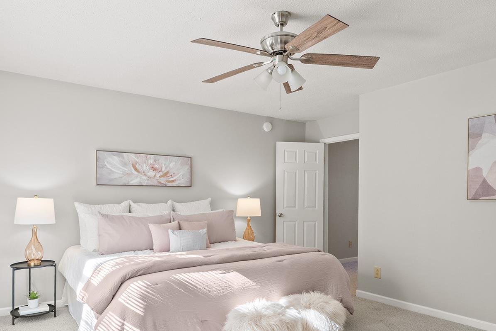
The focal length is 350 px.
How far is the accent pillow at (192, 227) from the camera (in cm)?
397.1
